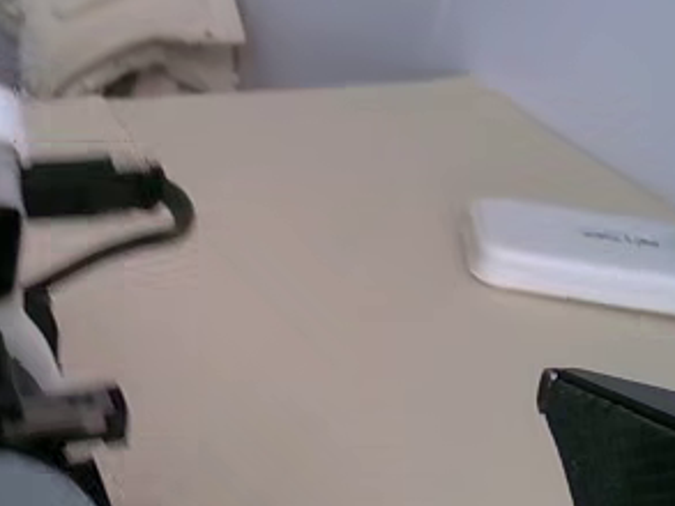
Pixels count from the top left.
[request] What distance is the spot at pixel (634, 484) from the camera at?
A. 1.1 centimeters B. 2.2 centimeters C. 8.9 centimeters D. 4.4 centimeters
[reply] C.
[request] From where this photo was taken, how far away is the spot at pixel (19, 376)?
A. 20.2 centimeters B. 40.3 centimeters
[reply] A.
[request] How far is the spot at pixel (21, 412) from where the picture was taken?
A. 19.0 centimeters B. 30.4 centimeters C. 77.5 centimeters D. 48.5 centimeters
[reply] A.
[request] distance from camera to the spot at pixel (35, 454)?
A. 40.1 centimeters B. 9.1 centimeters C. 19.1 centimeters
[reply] C.
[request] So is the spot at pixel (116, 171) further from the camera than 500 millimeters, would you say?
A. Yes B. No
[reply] B.
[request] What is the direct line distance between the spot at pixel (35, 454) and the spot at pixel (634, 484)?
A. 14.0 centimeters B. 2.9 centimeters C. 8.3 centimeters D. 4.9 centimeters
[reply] A.
